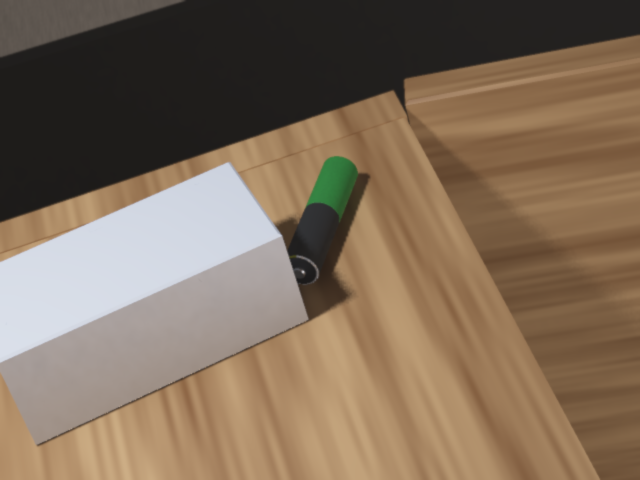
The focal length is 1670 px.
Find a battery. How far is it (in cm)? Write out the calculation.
Pixel: (321, 218)
Opposite edges: (303, 213), (337, 226)
Span in the image = sqrt((337 - 303)^2 + (226 - 213)^2) = 36 px
Actual span: about 1.0 cm
Depth = focal length * actual span / span in the image = 1670 * 1.0 / 36 = 46.4 cm
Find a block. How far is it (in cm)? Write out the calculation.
Pixel: (141, 300)
Opposite edges: (101, 218), (176, 380)
Span in the image = sqrt((176 - 101)^2 + (380 - 218)^2) = 179 px
Actual span: about 4.9 cm
Depth = focal length * actual span / span in the image = 1670 * 4.9 / 179 = 45.7 cm
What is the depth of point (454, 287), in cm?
44.0
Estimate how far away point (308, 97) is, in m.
1.491
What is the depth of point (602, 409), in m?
0.593
